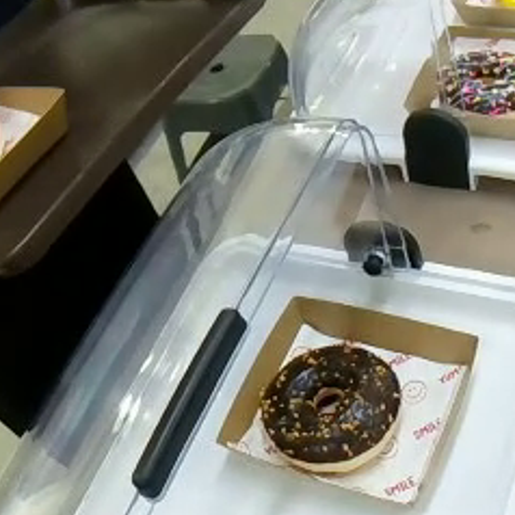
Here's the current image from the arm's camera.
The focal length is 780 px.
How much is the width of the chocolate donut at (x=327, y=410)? I'd say 9.2 centimetres.
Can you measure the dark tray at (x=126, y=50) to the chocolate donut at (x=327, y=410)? Around 34.1 centimetres, point to point.
